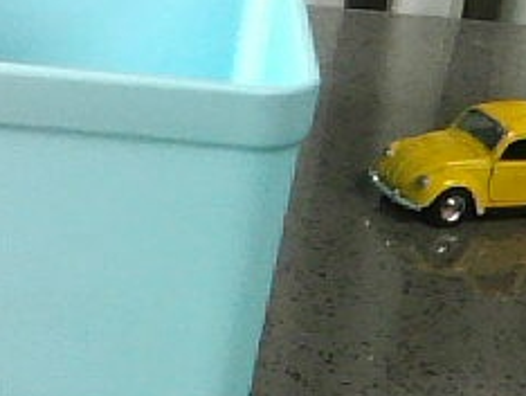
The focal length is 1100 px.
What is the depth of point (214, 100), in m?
0.252
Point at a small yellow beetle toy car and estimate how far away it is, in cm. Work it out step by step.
Pixel: (509, 154)
Edges: (494, 101), (502, 206)
Size in the image = √((502 - 494)² + (206 - 101)²) = 105 px
Actual size ≈ 4.6 cm
Depth = focal length · actual size / size in the image = 1100 · 4.6 / 105 = 48.2 cm
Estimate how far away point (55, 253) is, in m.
0.276
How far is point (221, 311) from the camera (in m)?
0.282
